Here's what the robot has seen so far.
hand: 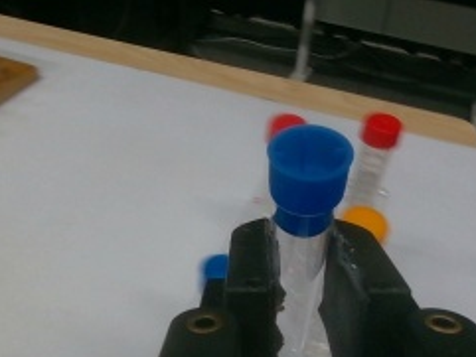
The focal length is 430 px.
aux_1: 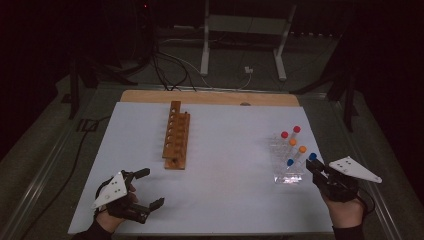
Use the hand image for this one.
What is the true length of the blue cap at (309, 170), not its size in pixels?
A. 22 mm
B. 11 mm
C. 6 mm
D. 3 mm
A
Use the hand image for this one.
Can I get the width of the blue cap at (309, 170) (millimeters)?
14 mm
